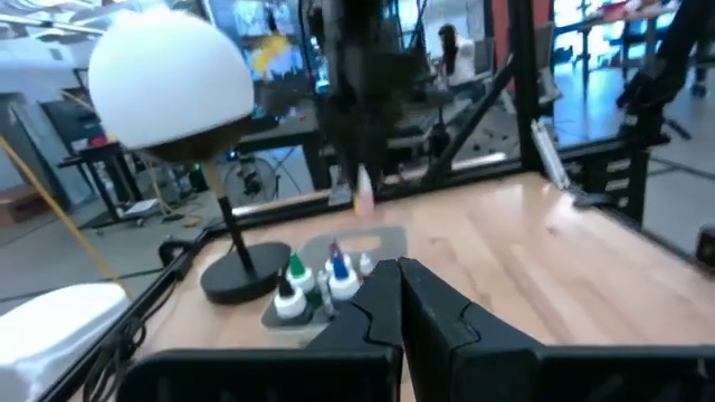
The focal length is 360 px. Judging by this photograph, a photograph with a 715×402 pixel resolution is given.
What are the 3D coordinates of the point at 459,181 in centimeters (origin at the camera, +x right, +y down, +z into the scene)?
(21.4, -5.1, 78.2)

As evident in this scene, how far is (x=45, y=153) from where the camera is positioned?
164.32 inches

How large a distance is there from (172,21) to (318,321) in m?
0.395

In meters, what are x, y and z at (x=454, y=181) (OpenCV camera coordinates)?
(0.202, -0.051, 0.782)

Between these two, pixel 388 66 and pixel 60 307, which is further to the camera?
pixel 60 307

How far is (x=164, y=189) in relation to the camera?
182.91 inches

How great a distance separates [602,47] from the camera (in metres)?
4.257

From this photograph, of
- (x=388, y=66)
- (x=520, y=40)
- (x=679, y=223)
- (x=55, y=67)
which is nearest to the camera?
(x=388, y=66)

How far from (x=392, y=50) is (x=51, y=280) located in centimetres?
389.8

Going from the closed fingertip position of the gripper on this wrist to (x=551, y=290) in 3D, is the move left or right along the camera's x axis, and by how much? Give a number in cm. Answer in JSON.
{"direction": "right", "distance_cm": 20.9}

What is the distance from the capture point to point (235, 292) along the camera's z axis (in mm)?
529

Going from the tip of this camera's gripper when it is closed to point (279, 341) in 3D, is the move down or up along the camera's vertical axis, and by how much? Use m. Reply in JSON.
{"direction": "down", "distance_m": 0.105}

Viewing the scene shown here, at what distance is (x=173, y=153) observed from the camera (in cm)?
46.0

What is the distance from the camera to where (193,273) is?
67.3cm

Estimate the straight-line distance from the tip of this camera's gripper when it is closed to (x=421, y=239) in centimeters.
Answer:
50.0

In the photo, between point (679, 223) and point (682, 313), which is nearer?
point (682, 313)

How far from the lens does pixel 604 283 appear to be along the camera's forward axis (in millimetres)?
403

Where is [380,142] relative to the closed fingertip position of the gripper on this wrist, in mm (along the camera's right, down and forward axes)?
(9, -78, 231)

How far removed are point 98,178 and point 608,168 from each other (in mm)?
4583

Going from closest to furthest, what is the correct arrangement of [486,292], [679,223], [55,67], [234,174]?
[486,292], [679,223], [234,174], [55,67]

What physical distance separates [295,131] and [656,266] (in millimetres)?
1042

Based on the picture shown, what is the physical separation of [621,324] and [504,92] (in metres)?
0.519

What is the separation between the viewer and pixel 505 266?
47.6 cm

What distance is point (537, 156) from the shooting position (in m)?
0.747

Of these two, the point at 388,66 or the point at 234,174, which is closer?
the point at 388,66

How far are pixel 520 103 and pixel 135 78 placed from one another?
66.3 cm

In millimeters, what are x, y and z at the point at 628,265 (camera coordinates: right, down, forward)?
(316, 71, 422)
